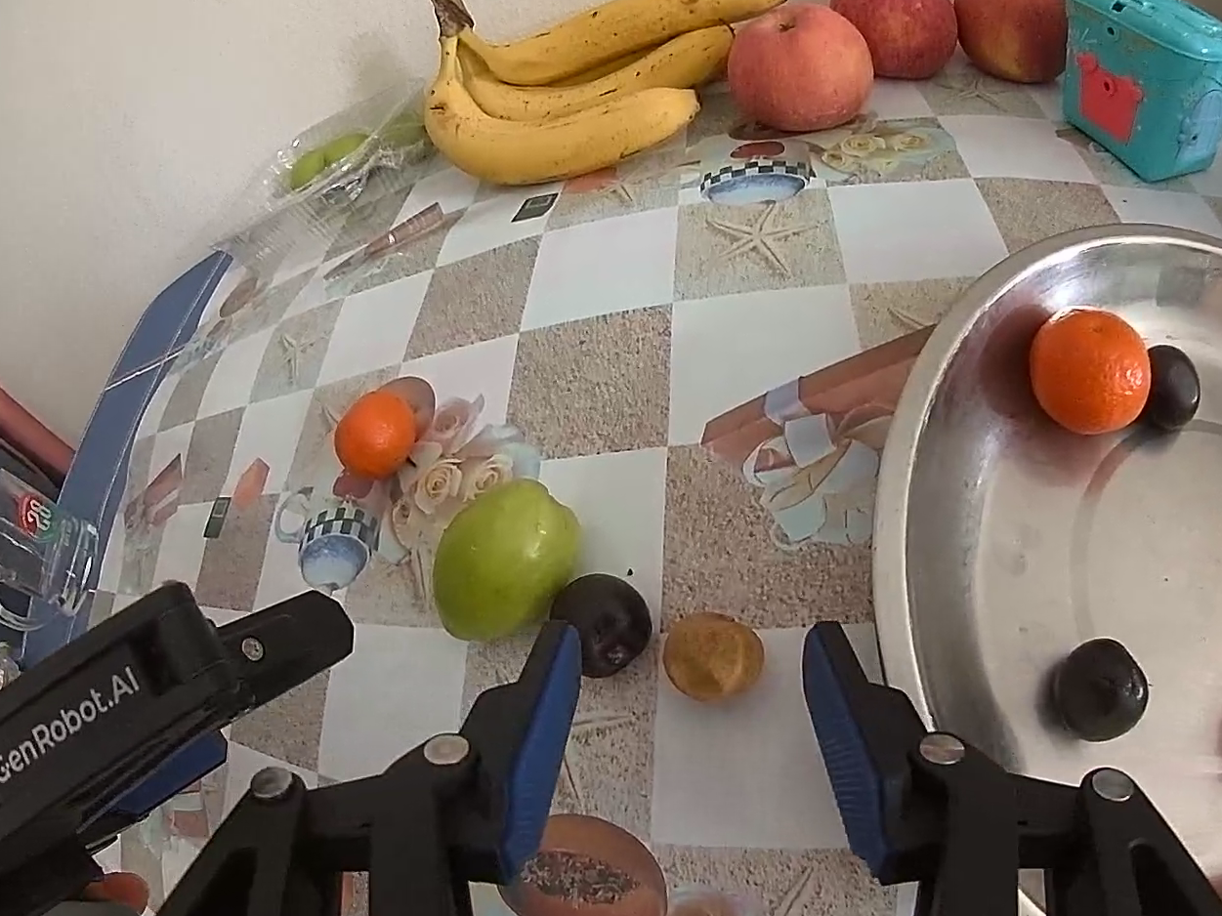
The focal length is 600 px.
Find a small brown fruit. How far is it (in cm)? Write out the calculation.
Pixel: (713, 655)
Opposite edges: (666, 638), (757, 677)
Apparent span = √((757 − 666)² + (677 − 638)²) = 99 px
True span ≈ 2.5 cm
Depth = focal length × true span ÷ apparent span = 600 × 2.5 ÷ 99 = 15.2 cm
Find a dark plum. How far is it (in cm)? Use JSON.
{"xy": [1098, 687], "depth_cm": 11.4}
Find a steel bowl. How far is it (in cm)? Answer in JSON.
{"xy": [1022, 541], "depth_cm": 15.2}
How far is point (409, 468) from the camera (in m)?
0.228
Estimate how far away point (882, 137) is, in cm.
24.6
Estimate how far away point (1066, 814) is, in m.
0.062
